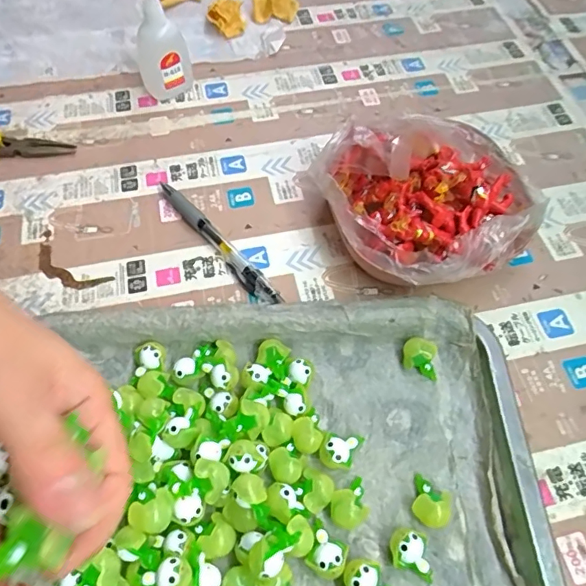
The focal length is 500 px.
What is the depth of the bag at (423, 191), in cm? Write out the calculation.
Opposite edges: (302, 185), (532, 186)
Physical size across the line of sight ~ 16.2 cm
Size in the image = sqrt((532 - 302)**2 + (186 - 185)**2) = 230 px
Distance from the camera = focal length * physical size / size in the image = 500 * 16.2 / 230 = 35.2 cm
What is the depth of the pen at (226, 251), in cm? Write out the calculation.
Opposite edges: (168, 184), (271, 304)
Physical size across the line of sight ~ 11.6 cm
Size in the image = sqrt((271 - 168)**2 + (304 - 184)**2) = 158 px
Distance from the camera = focal length * physical size / size in the image = 500 * 11.6 / 158 = 36.7 cm
